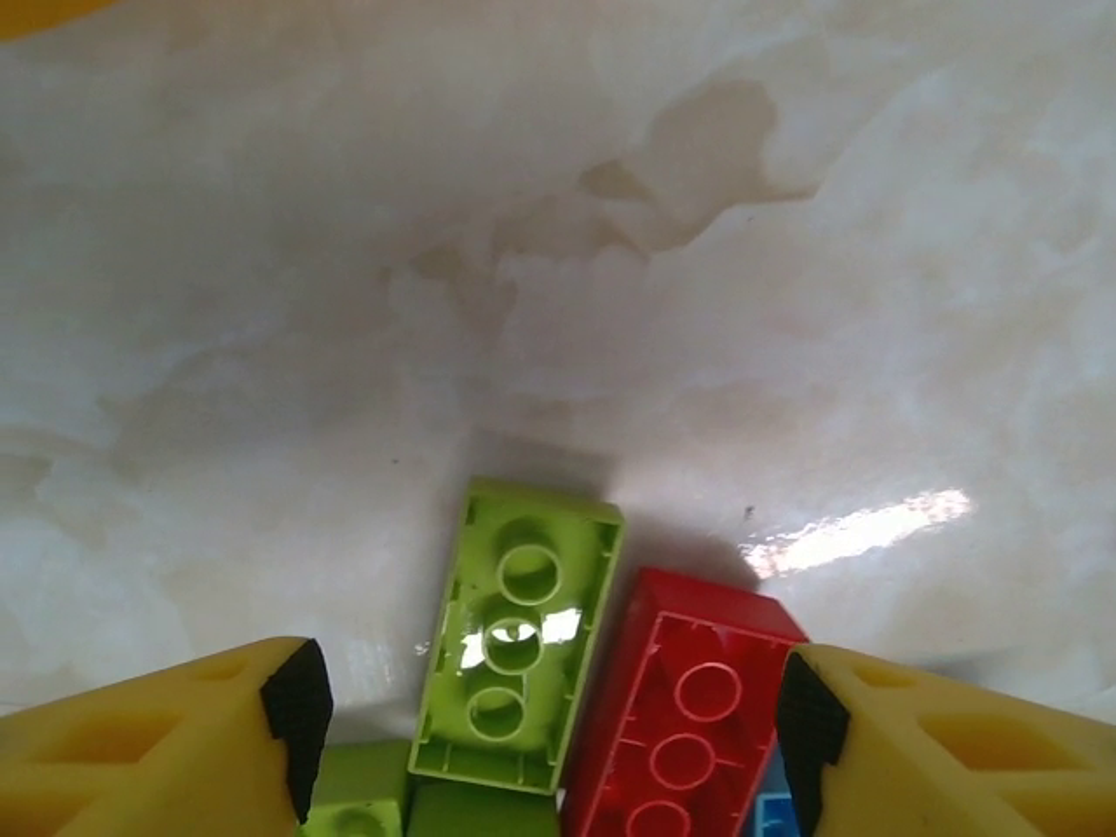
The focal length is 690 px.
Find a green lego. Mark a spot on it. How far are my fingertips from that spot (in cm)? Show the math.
Where the fingertips would meet: at (552, 674), depth ≈ 9.4 cm
Green lego: at (529, 583), depth ≈ 13.9 cm
Forward = object depth - fingertip depth = 13.9 - 9.4 = 4.5 cm
Right of the fingertips ≈ -0.4 cm
Down from the fingertips ≈ -0.2 cm
Straight-line distance = sqrt(forward^2 + right^2 + down^2) = sqrt(4.5^2 + (-0.4)^2 + (-0.2)^2) = 4.5 cm
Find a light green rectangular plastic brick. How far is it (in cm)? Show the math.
Pixel: (450, 809)
Edge pixels: (414, 809), (555, 809)
Size in pixels = 555 - 414 = 141 px
True size ≈ 3.0 cm
Distance from the camera = focal length * true size / size in pixels = 690 * 3.0 / 141 = 14.7 cm
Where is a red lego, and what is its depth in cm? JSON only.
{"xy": [675, 740], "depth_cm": 13.8}
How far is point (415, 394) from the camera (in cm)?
14.0
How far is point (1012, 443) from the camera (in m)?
0.147
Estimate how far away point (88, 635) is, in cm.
14.8
